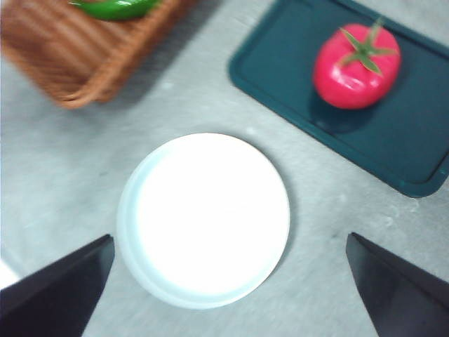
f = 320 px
**Question:** If the camera pans steadily, which direction, left or right, keeps the tray at (414, 134) in view the longest?
**Answer:** right

**Question:** If you stood in front of the camera facing into its lens, which hand would be on the side of the tomato at (357, 67): left or right?
**Answer:** left

